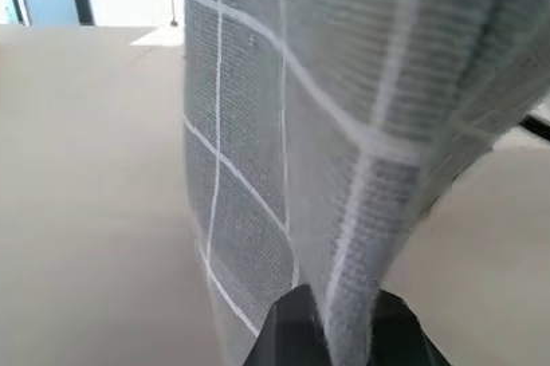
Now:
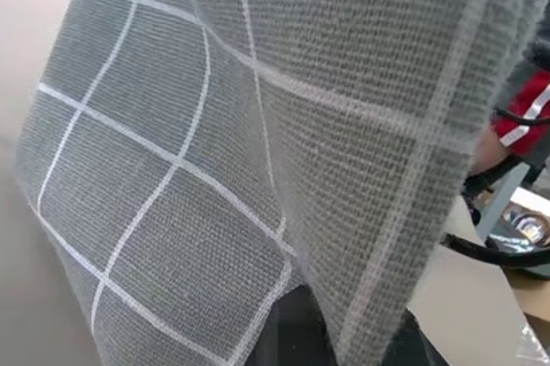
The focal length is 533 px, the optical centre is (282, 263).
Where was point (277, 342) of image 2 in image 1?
on the gripper
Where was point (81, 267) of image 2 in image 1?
hidden
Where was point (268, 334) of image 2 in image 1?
on the gripper
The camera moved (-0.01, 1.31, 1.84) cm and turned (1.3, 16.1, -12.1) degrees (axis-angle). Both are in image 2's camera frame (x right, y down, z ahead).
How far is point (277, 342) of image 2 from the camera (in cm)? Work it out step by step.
In image 1: it moves with the camera, so can't triangulate
Depth ≈ 6.6 cm
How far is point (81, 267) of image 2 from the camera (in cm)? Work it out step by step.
In image 1: hidden, so can't triangulate
Depth ≈ 14.5 cm
